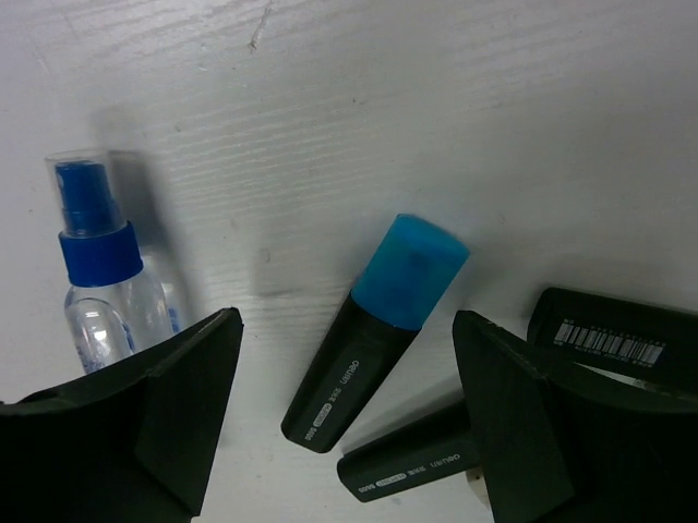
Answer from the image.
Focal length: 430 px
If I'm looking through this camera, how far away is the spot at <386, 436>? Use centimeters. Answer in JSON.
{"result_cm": 17.6}
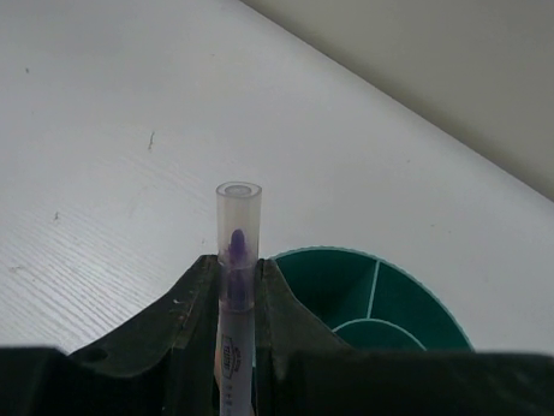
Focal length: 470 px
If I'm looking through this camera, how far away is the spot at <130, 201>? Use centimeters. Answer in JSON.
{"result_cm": 32.1}
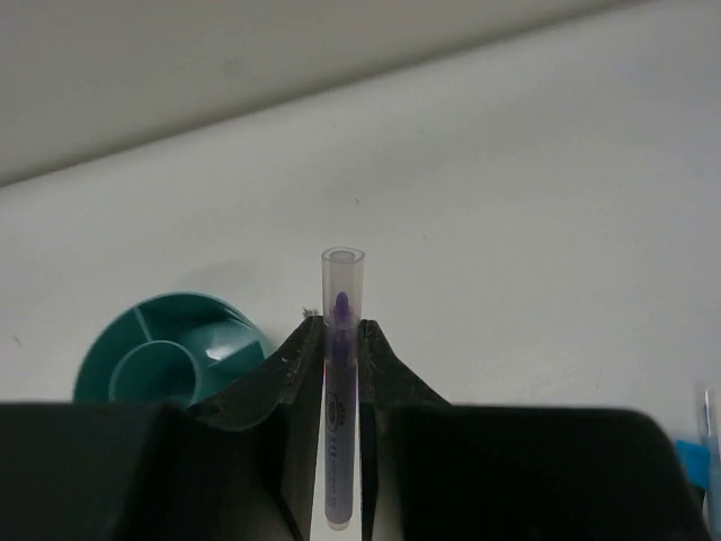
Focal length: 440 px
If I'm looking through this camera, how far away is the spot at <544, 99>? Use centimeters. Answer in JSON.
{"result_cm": 49.8}
